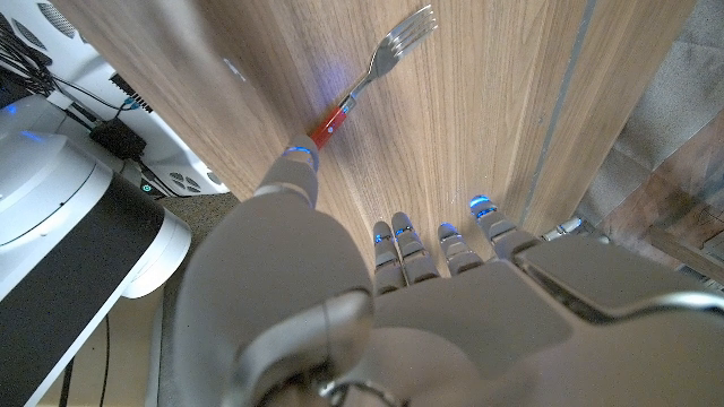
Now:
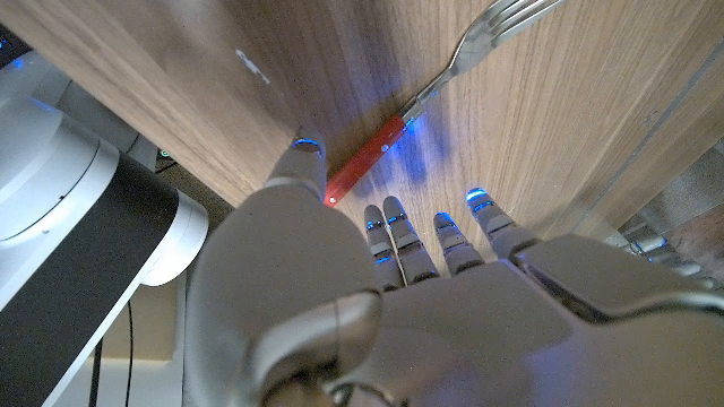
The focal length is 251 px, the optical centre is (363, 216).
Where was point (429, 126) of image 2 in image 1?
[364, 117]
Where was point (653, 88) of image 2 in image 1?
[533, 95]
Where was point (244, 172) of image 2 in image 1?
[228, 148]
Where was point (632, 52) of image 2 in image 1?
[504, 67]
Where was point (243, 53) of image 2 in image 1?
[227, 60]
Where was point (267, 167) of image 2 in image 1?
[246, 147]
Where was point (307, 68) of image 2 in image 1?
[270, 71]
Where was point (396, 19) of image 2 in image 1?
[326, 41]
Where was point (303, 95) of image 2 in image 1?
[269, 90]
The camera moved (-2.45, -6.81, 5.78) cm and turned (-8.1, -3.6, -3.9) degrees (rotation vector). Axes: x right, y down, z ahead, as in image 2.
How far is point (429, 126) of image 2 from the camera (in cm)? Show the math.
Same point in image 1: (364, 117)
Lens distortion: small, but non-square pixels can throw off triangulation
Depth: about 18.9 cm
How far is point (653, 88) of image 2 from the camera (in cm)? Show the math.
Same point in image 1: (533, 95)
Lens distortion: small, but non-square pixels can throw off triangulation
Depth: about 26.5 cm
